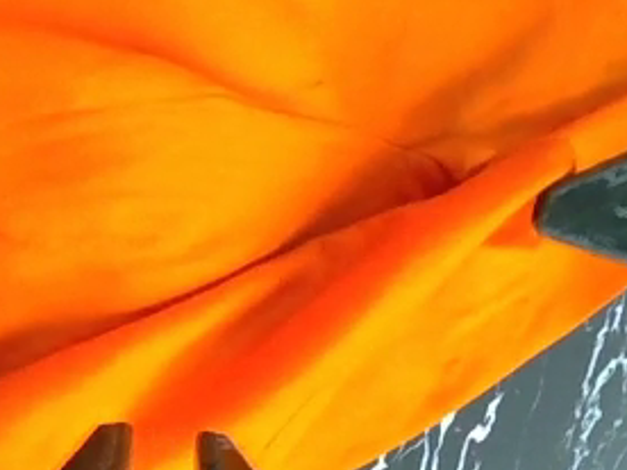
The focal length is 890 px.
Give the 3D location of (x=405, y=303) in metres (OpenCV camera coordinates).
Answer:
(0.024, 0.019, 0.246)

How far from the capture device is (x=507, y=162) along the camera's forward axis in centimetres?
29.2

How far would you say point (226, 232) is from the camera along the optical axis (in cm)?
20.5

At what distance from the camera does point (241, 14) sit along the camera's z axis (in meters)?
0.19

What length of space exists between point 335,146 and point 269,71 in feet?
0.11

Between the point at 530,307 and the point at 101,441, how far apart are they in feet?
0.89

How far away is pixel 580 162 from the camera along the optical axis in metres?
0.33

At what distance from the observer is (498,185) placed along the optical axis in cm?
27.8

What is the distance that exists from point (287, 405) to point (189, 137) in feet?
0.24

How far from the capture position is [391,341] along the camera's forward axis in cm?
29.0

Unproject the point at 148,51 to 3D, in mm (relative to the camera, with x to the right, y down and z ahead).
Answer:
(-32, -35, 171)

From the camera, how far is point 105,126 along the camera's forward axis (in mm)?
159

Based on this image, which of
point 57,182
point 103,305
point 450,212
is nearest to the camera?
point 57,182

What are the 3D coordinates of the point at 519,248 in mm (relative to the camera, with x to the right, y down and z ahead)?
(73, 6, 337)

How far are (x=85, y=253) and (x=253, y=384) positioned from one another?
0.06 meters

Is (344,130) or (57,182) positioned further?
(344,130)

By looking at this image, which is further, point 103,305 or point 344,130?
point 344,130

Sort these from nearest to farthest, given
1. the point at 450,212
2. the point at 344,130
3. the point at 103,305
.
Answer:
the point at 103,305
the point at 344,130
the point at 450,212

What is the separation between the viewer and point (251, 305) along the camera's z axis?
0.699ft

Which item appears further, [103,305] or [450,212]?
[450,212]

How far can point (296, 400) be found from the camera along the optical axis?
0.713 ft

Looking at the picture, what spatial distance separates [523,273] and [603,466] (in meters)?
0.27

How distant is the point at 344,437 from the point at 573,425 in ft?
0.81
